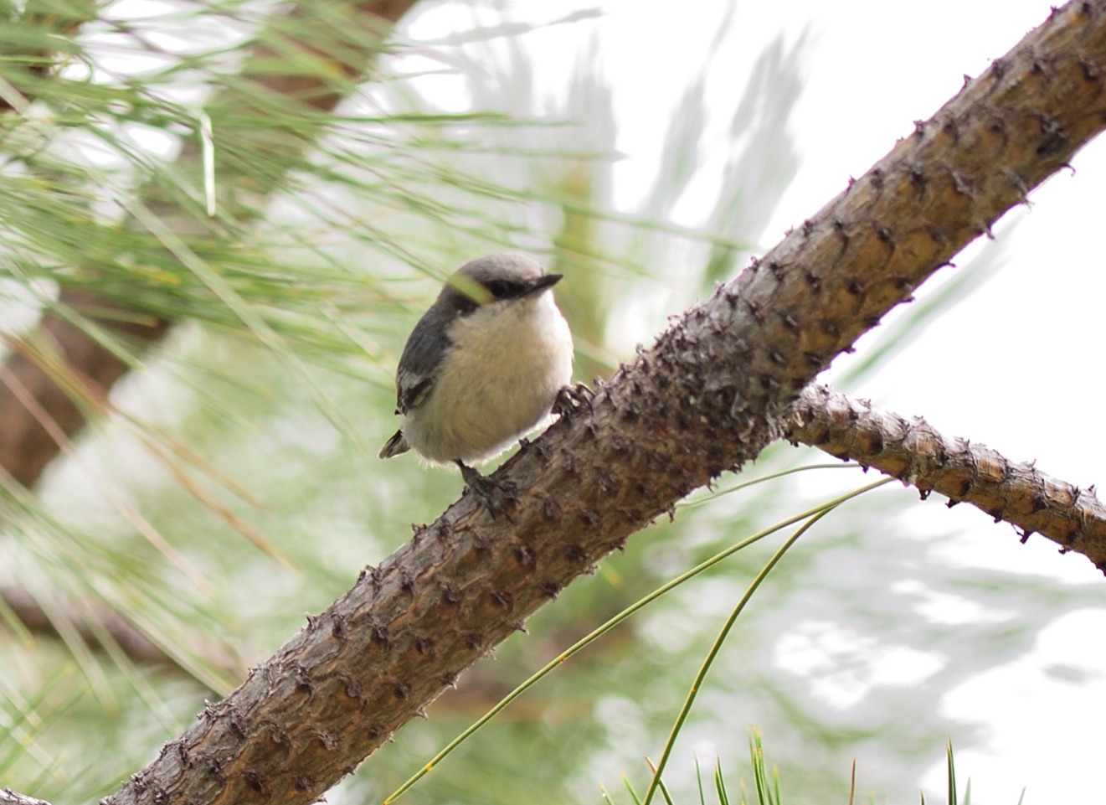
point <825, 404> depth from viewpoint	37.9 centimeters
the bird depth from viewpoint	49.2 centimeters
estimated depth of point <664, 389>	36.5 centimeters
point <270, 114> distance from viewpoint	43.0 centimeters
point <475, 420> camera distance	49.3 centimeters
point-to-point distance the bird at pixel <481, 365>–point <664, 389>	13.5 centimeters
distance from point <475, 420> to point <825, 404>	14.1 centimeters
